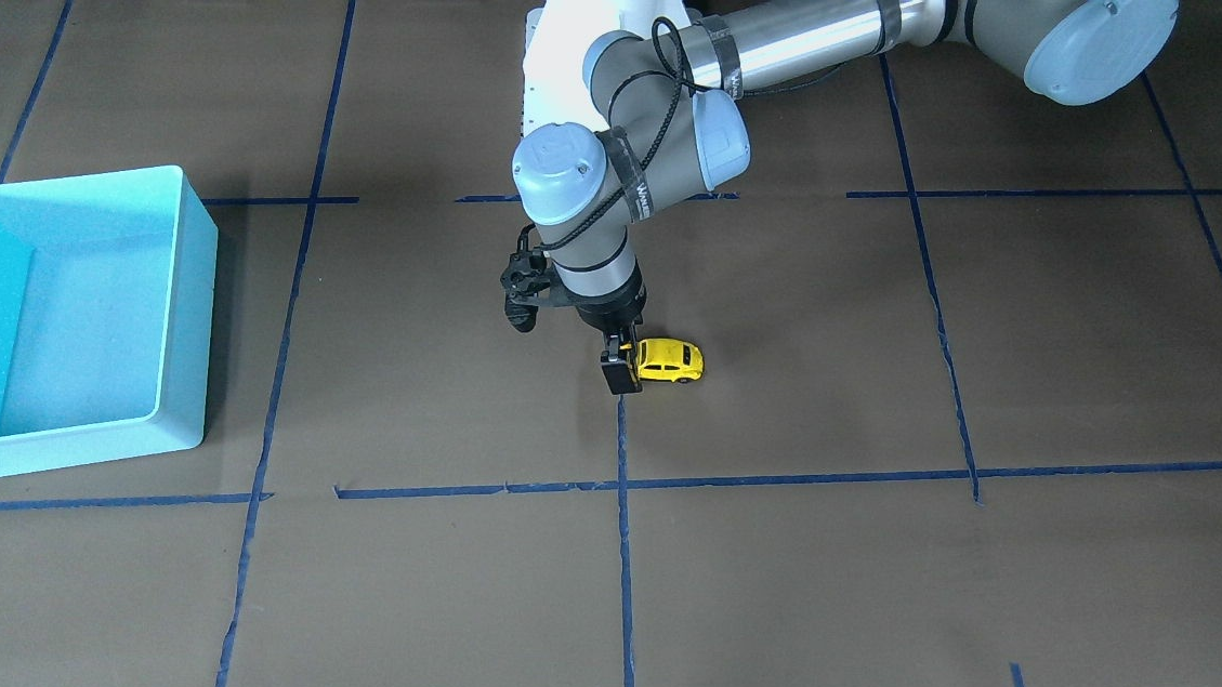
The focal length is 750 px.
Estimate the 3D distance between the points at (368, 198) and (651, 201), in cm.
51.8
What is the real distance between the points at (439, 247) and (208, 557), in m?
0.440
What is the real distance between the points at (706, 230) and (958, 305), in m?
0.337
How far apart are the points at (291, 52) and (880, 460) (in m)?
0.991
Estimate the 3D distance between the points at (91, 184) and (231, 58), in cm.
31.9
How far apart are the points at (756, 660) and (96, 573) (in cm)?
68.9
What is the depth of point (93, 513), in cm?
79.4
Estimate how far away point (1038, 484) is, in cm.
85.5
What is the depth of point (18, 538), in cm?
78.1
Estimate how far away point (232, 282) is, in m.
0.920
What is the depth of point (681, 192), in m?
0.634
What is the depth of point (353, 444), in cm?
84.2
